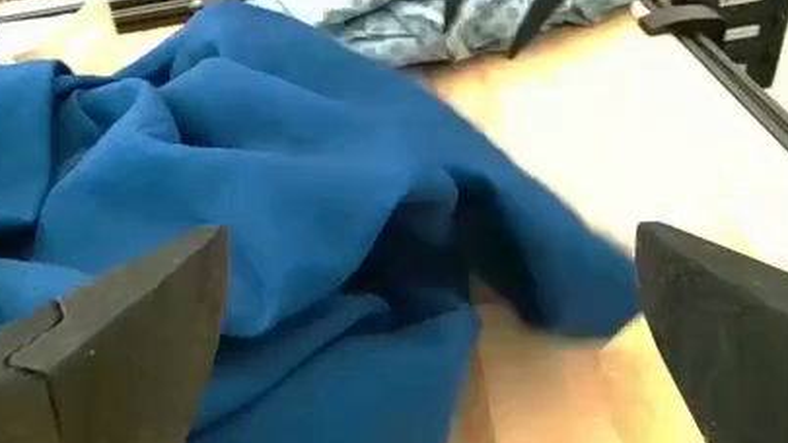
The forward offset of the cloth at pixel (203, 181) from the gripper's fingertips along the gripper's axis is 7.8 cm.
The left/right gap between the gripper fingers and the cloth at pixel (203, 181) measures 6.4 cm left.
